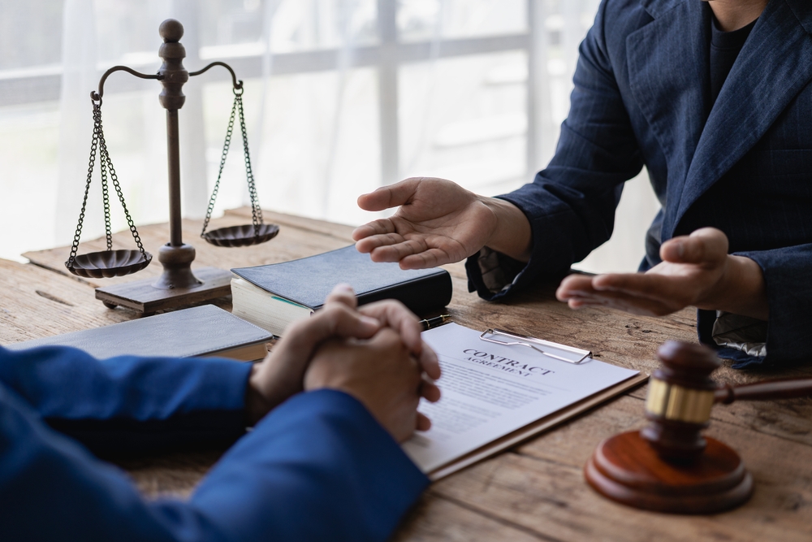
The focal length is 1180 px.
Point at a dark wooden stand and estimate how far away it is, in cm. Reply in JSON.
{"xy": [174, 250], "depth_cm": 153.6}
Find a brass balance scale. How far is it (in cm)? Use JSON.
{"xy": [174, 250], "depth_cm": 153.7}
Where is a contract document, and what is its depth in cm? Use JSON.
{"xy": [498, 393], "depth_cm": 119.0}
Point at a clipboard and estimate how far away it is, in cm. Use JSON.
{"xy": [547, 419], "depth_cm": 114.4}
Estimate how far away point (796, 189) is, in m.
1.46
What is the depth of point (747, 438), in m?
1.12
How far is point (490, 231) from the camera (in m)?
1.51
